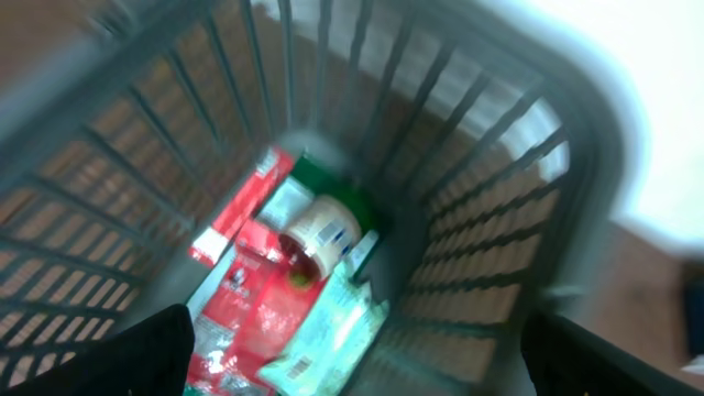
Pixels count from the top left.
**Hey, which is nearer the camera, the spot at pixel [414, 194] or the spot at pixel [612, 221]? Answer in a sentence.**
The spot at pixel [612, 221] is nearer the lens.

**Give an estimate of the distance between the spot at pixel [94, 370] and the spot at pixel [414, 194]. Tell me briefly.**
roughly 396 mm

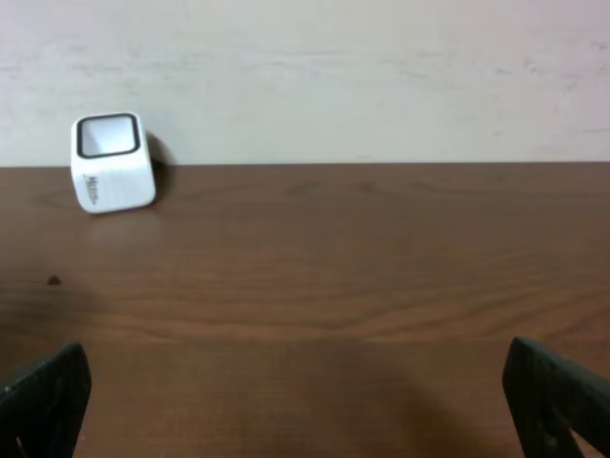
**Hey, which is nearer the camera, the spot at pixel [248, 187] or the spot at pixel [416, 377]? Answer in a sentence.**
The spot at pixel [416, 377] is nearer the lens.

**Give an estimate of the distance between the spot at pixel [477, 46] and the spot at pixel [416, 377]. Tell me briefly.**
roughly 448 mm

